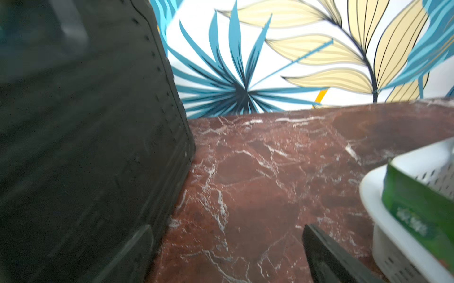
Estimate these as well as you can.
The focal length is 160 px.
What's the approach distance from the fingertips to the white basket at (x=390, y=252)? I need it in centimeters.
2.9cm from the fingertips.
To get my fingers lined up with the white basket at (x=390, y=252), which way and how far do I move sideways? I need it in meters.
0.160m right or so.
